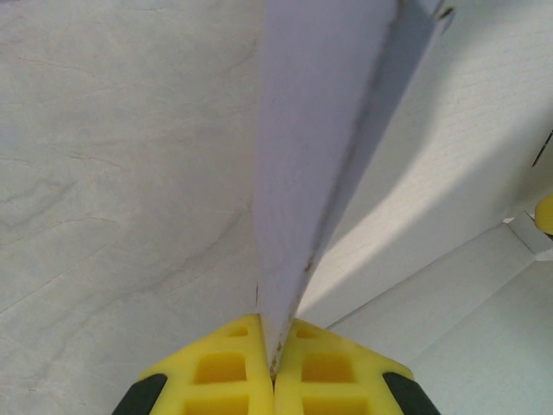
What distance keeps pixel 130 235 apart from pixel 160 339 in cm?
9.2

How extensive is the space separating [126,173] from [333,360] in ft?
0.96

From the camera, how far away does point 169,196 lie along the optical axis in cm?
31.1

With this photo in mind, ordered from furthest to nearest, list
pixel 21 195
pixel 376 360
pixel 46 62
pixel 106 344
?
pixel 46 62 → pixel 21 195 → pixel 106 344 → pixel 376 360

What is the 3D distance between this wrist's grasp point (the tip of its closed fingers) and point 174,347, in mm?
208

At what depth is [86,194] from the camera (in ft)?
1.00

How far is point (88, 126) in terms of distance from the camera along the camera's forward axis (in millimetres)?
329

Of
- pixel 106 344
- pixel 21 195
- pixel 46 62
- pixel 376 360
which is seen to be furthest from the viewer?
pixel 46 62

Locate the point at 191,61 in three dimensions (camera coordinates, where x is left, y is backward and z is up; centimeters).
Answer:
(8.6, -36.4, 15.8)

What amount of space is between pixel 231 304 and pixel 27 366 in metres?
0.16

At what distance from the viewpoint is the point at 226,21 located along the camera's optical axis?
15.24 inches

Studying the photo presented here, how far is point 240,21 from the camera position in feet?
1.27

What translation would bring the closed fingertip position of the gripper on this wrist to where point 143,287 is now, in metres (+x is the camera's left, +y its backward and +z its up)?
(0.108, -0.190, -0.031)

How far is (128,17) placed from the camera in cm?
37.8

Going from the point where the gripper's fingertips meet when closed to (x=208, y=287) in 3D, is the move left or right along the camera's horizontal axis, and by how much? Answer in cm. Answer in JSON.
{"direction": "left", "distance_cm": 5.4}

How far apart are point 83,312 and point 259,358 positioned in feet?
0.85

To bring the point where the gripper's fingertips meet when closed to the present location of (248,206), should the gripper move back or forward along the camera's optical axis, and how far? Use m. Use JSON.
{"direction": "forward", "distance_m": 0.221}

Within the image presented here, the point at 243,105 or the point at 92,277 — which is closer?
the point at 92,277

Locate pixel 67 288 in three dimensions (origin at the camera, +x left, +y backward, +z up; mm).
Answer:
(168, -278, -66)

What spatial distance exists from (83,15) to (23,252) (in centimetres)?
26.8

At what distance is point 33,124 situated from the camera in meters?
0.33

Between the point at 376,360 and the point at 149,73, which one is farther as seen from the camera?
the point at 149,73

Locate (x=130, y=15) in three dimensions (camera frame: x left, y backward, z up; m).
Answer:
(0.159, -0.379, 0.217)

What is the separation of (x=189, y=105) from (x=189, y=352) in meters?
0.31

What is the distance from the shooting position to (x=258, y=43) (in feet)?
1.25

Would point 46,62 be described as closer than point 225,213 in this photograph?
No

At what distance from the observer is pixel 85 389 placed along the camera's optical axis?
0.26m
